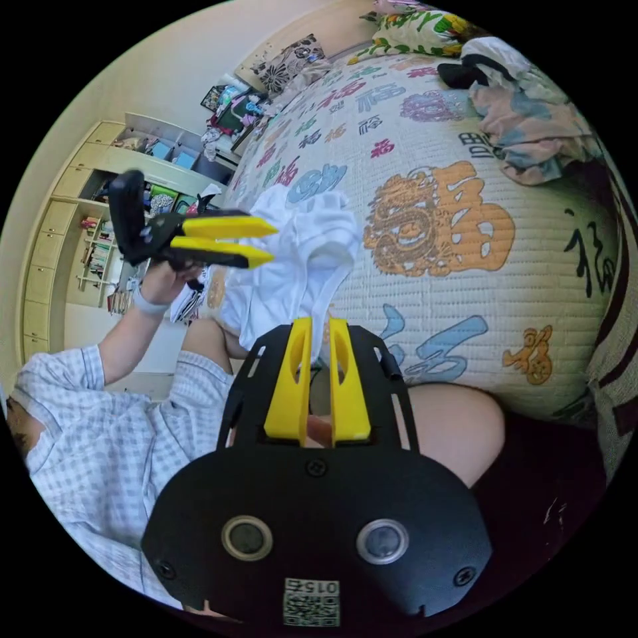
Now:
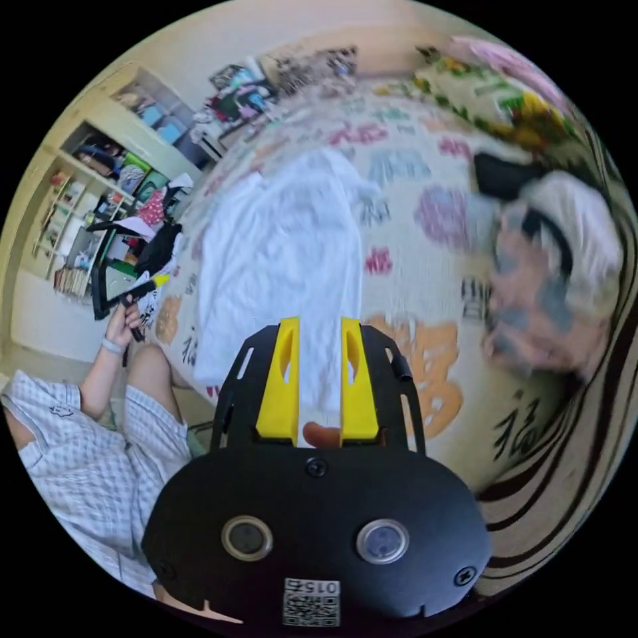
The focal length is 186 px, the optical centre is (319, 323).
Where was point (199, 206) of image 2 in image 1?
[231, 197]
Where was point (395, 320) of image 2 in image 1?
[410, 175]
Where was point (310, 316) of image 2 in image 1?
[334, 208]
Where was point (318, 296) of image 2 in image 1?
[337, 192]
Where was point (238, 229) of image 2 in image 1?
[265, 190]
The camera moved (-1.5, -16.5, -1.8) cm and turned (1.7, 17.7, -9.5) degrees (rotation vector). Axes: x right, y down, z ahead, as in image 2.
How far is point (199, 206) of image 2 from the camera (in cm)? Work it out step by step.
In image 1: (231, 197)
Lens distortion: too large to triangulate
Estimated depth ≈ 61.8 cm
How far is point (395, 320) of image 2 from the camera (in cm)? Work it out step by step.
In image 1: (410, 175)
Lens distortion: too large to triangulate
Estimated depth ≈ 23.6 cm
